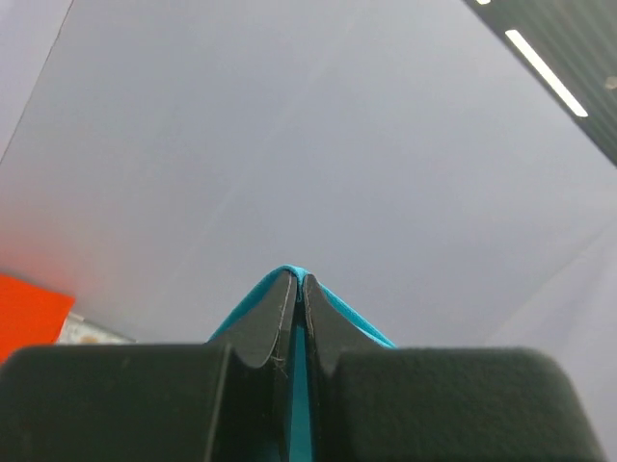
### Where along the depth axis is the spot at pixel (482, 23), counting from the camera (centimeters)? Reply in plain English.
The depth of the spot at pixel (482, 23) is 70.5 cm.

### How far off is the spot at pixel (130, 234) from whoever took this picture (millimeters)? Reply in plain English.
The distance between the lens and the spot at pixel (130, 234) is 783 mm.

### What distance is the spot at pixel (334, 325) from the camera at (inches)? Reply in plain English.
Looking through the camera, the spot at pixel (334, 325) is about 3.5 in away.

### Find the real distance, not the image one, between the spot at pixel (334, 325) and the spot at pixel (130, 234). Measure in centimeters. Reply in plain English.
The real-world distance between the spot at pixel (334, 325) and the spot at pixel (130, 234) is approximately 78.2 cm.

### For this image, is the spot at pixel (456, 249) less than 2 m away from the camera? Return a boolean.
true

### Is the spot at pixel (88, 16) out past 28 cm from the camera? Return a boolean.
true

